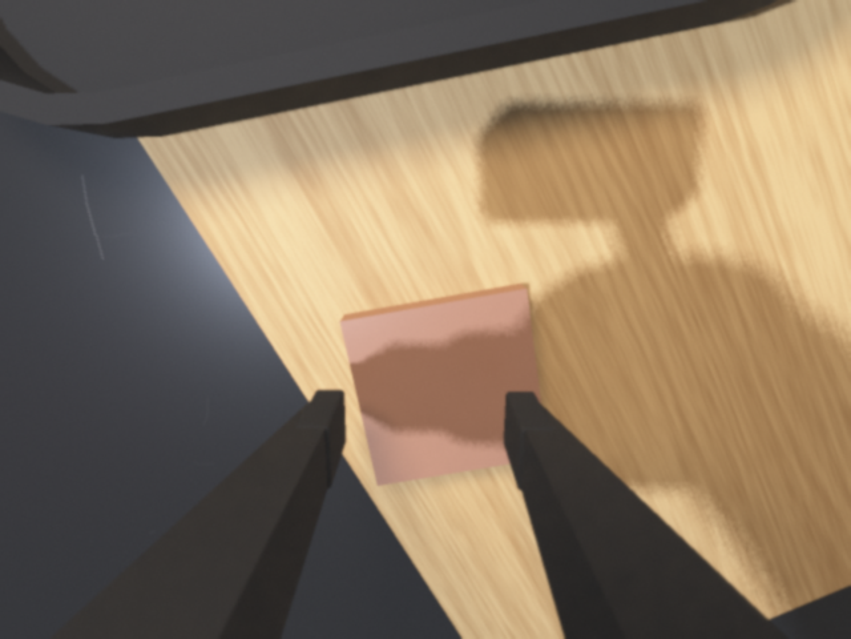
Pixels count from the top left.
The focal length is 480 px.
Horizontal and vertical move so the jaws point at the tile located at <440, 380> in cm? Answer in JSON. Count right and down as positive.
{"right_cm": 0.5, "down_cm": -0.2}
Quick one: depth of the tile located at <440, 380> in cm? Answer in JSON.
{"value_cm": 14.5}
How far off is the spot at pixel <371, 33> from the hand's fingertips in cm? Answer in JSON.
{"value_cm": 10.3}
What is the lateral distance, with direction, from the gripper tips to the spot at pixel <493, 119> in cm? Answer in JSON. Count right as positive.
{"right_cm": 1.9}
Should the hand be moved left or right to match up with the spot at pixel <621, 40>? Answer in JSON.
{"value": "right"}
